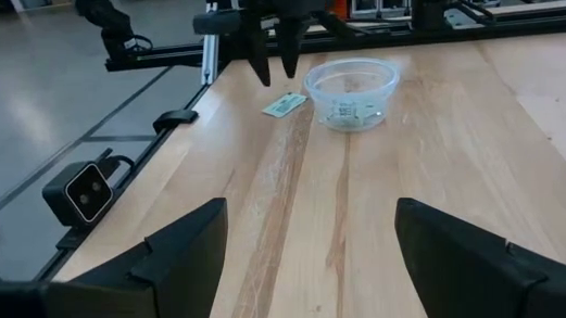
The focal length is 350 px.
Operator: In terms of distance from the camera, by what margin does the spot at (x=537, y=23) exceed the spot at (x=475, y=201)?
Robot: 25.8 cm
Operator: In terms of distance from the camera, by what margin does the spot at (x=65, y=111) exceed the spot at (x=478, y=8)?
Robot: 207.4 cm
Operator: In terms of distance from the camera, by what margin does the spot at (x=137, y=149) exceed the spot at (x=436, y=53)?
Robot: 144.7 cm
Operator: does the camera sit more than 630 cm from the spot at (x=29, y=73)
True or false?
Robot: false
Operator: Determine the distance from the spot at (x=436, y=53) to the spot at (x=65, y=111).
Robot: 282.9 cm
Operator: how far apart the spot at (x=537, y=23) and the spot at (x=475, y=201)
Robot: 42.8 cm
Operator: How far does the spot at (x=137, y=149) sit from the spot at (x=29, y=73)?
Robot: 260.5 cm
